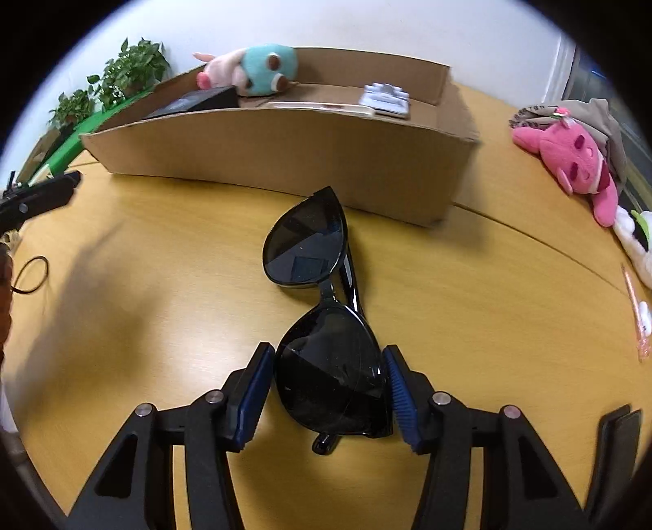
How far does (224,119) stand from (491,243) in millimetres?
220

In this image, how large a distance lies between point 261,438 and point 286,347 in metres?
0.051

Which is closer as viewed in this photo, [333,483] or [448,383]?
[333,483]

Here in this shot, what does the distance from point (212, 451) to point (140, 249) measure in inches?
7.37

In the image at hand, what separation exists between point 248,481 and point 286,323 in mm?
91

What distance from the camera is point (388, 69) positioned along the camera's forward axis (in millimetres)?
308

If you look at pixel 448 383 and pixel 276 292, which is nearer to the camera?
pixel 448 383

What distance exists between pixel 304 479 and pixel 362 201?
0.176 m

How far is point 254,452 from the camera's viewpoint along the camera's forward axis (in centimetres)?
10.0

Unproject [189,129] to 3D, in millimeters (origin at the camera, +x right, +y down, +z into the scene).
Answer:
(-103, -114, 141)

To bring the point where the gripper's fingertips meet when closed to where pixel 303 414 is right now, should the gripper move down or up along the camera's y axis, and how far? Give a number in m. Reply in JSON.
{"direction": "down", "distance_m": 0.023}

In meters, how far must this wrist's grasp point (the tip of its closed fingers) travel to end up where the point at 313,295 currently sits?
0.034

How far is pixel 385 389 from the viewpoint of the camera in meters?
0.097

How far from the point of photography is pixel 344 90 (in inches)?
13.63

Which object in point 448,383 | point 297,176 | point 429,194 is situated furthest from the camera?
point 297,176

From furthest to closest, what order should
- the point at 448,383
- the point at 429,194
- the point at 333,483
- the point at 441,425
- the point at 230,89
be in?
the point at 230,89, the point at 429,194, the point at 448,383, the point at 333,483, the point at 441,425

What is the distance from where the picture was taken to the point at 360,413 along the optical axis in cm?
9.5

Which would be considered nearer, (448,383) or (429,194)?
(448,383)

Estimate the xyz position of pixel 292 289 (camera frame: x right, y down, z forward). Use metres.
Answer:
(-0.021, 0.005, 0.148)

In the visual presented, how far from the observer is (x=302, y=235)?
0.130 metres

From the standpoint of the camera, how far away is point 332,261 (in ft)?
0.381

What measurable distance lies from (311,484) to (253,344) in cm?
8.2

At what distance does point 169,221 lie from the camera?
182 mm

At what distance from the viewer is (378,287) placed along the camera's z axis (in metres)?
0.150

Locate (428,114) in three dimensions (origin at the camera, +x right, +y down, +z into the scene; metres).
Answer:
(0.157, -0.259, 0.302)

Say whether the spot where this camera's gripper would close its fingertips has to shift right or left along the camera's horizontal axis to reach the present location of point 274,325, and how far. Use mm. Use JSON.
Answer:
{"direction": "left", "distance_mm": 31}

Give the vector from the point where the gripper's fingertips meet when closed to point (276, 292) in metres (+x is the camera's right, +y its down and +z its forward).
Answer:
(-0.032, -0.030, 0.018)
